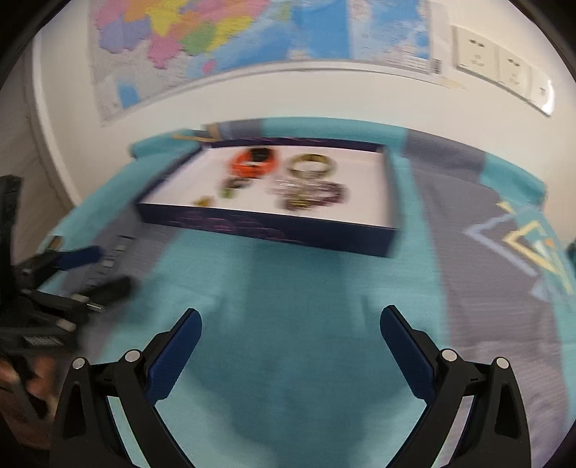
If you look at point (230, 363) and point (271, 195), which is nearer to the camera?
point (230, 363)

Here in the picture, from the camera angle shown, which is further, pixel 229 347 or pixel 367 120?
pixel 367 120

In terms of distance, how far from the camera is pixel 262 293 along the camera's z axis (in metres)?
0.158

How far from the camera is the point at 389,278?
15.4cm

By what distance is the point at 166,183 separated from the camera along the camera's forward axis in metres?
0.269

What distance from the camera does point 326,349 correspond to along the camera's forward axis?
0.124m

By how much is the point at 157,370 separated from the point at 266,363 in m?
0.075

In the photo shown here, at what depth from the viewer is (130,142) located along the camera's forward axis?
49.0 centimetres

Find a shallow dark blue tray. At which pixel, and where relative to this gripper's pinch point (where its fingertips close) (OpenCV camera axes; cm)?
(274, 230), offset (-1.4, -5.1, 5.7)

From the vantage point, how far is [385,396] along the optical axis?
0.319ft

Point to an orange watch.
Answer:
[254,162]

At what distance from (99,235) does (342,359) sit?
345 mm

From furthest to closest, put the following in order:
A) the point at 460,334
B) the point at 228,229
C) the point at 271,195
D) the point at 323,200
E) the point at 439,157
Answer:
1. the point at 439,157
2. the point at 271,195
3. the point at 323,200
4. the point at 228,229
5. the point at 460,334

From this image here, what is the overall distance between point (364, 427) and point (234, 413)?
0.074m

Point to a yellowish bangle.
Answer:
(312, 166)

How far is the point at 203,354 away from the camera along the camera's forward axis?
0.415 feet

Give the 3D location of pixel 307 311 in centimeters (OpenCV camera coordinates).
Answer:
(1.2, 4.2, 14.4)

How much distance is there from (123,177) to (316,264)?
0.497m

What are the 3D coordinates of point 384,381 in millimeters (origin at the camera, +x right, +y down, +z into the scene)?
(55, 78, 104)

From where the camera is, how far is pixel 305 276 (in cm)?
16.4
